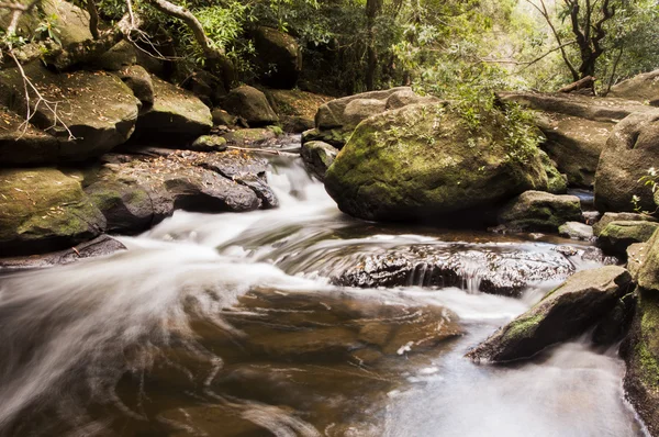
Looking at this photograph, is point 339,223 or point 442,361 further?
point 339,223

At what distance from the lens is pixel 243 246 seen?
7184mm

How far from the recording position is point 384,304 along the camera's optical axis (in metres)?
4.92

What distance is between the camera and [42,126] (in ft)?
22.3

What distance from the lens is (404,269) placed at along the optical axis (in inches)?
215

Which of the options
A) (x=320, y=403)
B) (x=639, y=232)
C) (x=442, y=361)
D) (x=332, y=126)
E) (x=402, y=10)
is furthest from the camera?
(x=402, y=10)

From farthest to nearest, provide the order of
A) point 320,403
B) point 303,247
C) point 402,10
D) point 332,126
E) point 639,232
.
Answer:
point 402,10 > point 332,126 > point 303,247 > point 639,232 > point 320,403

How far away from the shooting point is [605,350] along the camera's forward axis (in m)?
3.79

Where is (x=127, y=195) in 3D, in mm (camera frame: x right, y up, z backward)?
(-3323, 371, -7324)

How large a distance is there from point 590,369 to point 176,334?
3.75 metres

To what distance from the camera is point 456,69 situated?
7.34 m

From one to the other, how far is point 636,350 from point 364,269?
9.54 ft

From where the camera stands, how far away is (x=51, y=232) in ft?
20.1

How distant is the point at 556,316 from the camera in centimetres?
363

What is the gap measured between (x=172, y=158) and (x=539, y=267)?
739 cm

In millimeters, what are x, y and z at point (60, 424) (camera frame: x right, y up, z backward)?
(-1909, -1464, -3158)

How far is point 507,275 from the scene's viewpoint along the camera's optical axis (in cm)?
514

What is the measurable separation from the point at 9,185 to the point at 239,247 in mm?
3292

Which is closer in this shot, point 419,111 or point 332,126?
point 419,111

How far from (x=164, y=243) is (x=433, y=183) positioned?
450 cm

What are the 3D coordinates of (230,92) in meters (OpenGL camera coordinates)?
(-3.01, 3.80, -13.44)

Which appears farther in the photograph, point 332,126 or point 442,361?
point 332,126

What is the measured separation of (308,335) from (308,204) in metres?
5.35
